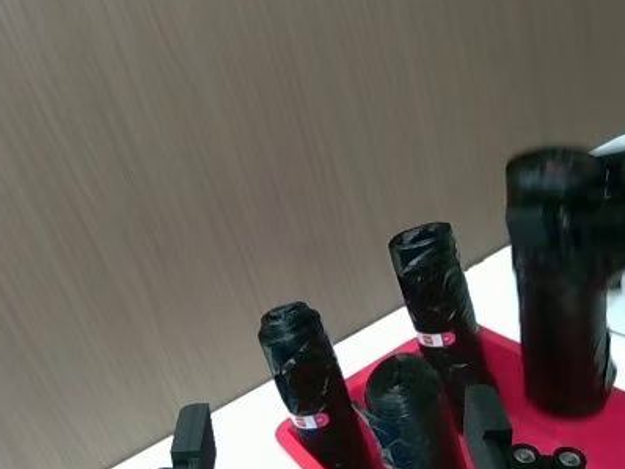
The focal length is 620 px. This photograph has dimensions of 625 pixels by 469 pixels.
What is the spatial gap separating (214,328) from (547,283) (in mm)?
365

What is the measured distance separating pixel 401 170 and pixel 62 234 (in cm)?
33.9

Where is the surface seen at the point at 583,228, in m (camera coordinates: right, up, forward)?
(0.123, 0.003, 0.280)

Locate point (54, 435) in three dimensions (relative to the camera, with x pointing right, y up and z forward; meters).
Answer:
(-0.230, -0.179, 0.556)

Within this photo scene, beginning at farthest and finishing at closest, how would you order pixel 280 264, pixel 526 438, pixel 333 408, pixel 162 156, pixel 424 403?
pixel 280 264 → pixel 162 156 → pixel 526 438 → pixel 333 408 → pixel 424 403

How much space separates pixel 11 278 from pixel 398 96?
399 millimetres

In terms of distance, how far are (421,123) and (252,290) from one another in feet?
0.816

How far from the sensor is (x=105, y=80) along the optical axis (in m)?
0.510

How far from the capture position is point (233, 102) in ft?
1.834

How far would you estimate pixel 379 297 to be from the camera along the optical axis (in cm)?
67.9

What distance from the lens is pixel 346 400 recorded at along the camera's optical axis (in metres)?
0.419

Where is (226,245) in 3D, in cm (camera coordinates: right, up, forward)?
(-8.1, -1.0, 58.8)

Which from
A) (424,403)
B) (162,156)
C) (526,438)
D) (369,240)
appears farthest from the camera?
(369,240)

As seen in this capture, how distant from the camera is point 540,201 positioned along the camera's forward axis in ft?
0.956

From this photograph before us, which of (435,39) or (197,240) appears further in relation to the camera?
(435,39)

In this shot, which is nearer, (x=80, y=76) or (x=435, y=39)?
(x=80, y=76)

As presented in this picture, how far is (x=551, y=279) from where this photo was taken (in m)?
0.308

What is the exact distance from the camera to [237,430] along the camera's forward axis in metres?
0.587

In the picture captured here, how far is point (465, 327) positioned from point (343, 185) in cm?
22.6

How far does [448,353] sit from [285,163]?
0.245 meters

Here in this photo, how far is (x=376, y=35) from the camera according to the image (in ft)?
1.982

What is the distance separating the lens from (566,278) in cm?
30.3
